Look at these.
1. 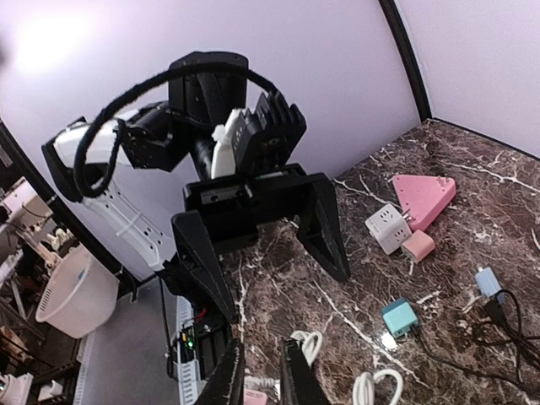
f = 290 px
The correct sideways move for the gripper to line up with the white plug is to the right.
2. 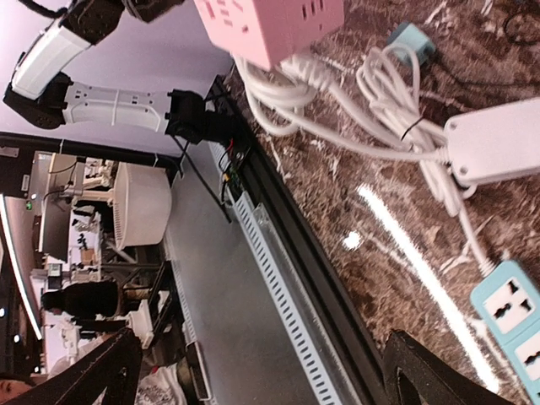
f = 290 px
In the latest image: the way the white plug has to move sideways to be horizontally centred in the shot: left.
